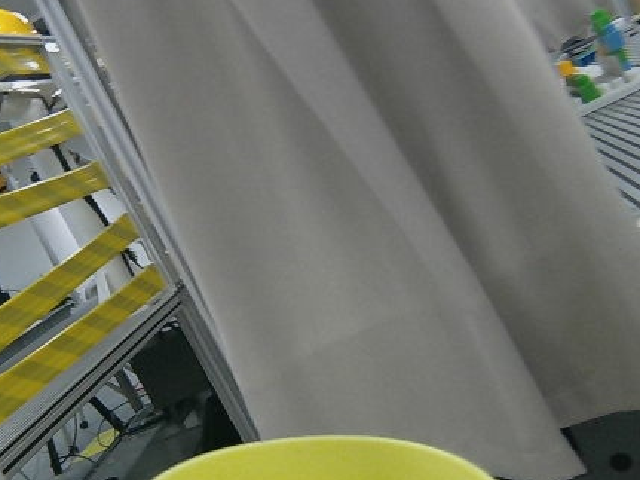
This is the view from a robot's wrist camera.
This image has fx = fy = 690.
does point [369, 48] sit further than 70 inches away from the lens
no
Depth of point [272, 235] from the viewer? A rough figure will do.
Its depth is about 0.93 metres.
